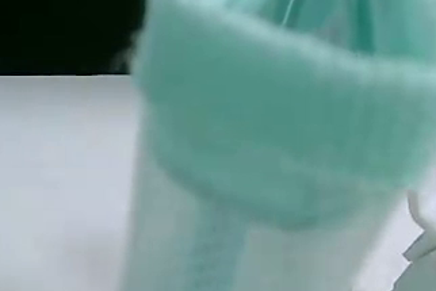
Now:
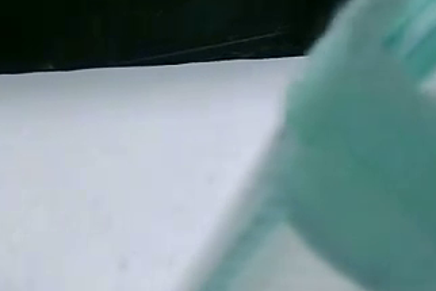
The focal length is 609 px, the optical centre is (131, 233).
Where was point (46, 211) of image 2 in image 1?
[102, 208]
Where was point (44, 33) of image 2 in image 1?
[105, 34]
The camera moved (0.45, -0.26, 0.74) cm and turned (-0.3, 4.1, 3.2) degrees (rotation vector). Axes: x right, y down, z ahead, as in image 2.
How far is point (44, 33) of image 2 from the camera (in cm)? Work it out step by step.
Same point in image 1: (105, 34)
Lens distortion: small
Corrected for the turn = (105, 34) rotated by (0.3, -4.1, -3.2) degrees = (50, 32)
Parallax in x = 50 - 44 = 6 px, too small to triangulate
Depth ≈ 59.3 cm
